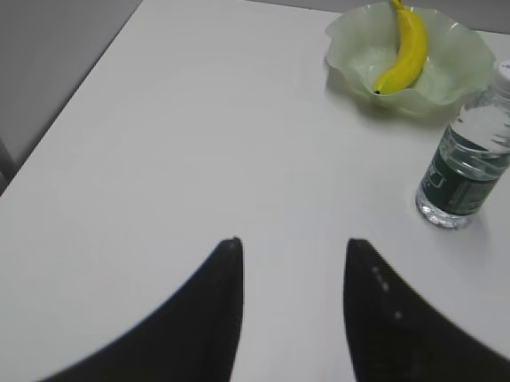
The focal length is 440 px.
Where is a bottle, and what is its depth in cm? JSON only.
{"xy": [470, 160], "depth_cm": 36.6}
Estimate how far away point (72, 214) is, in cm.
41.0
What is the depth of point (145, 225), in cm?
40.8
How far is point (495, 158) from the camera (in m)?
0.359
